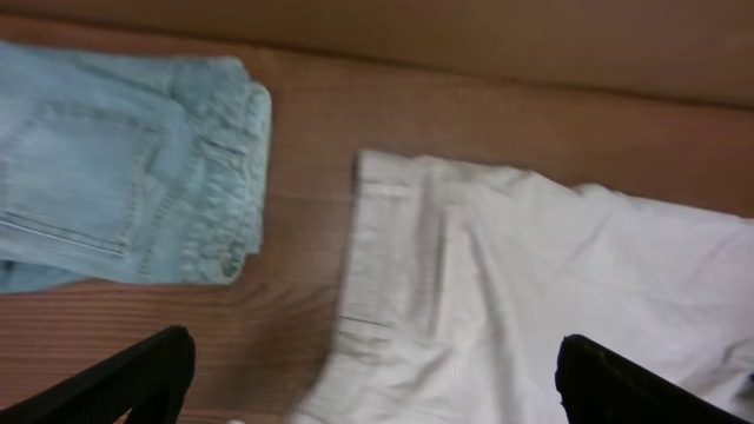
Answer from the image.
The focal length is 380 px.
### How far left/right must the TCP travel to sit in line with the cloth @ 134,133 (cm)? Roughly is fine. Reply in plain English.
Seen from the wrist camera, the cloth @ 134,133 is offset from the fingertips by 23 centimetres to the left.

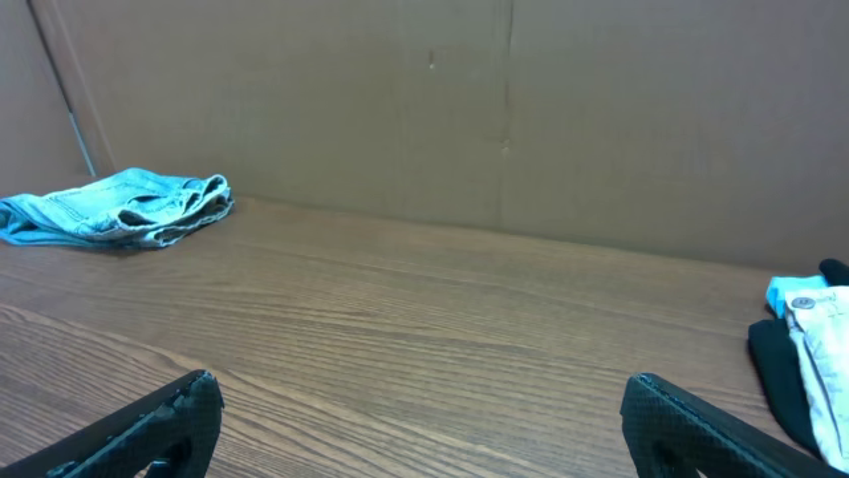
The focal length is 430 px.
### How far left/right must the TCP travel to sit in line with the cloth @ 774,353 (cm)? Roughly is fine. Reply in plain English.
Seen from the wrist camera, the cloth @ 774,353 is offset from the fingertips by 31 centimetres to the right.

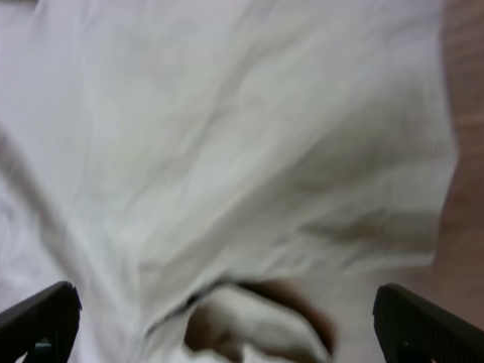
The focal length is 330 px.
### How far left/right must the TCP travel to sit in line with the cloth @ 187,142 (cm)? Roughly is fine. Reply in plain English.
Seen from the wrist camera, the cloth @ 187,142 is offset from the fingertips by 3 centimetres to the left.

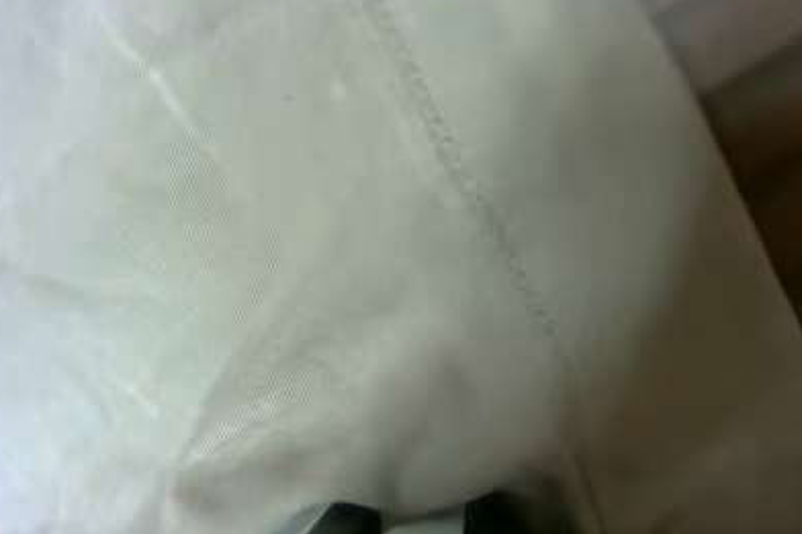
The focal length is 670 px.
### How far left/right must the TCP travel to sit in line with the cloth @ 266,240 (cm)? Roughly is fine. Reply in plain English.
Seen from the wrist camera, the cloth @ 266,240 is offset from the fingertips by 2 centimetres to the left.

